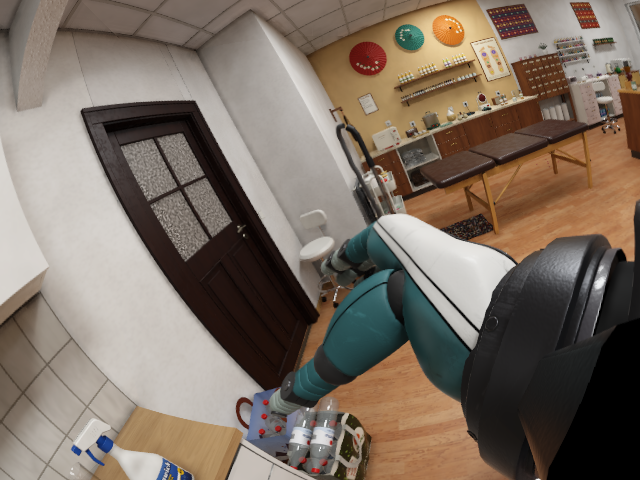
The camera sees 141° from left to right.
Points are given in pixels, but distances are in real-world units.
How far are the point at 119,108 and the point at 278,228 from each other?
1.601 metres

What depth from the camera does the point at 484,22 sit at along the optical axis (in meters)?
2.613

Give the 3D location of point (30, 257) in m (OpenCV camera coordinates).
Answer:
(-0.716, 0.043, 0.350)

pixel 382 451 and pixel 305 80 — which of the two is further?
pixel 305 80

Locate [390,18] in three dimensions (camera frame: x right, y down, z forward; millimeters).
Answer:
(1130, -3549, 2985)

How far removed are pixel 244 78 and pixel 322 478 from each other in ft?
9.140

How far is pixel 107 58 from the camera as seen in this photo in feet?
3.034

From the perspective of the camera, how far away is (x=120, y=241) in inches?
35.67

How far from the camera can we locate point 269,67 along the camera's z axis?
186.9 centimetres

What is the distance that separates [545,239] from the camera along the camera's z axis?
1570 millimetres

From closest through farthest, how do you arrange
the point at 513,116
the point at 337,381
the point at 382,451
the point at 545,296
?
1. the point at 545,296
2. the point at 337,381
3. the point at 382,451
4. the point at 513,116

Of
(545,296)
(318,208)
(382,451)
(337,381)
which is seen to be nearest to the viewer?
(545,296)

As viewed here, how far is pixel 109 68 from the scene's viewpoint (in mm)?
944

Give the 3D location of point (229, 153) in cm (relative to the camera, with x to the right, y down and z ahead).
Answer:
(-73.4, -70.2, 194.1)

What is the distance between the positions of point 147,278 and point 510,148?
277.4 cm

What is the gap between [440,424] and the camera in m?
0.963

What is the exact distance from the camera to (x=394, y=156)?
3.542m

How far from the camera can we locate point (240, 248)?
1819 mm

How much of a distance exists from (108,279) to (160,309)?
0.282 meters

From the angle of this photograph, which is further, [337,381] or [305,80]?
[305,80]

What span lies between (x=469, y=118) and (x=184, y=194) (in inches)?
145.68

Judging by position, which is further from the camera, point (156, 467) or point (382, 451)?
point (382, 451)

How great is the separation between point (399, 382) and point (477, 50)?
186.74 inches
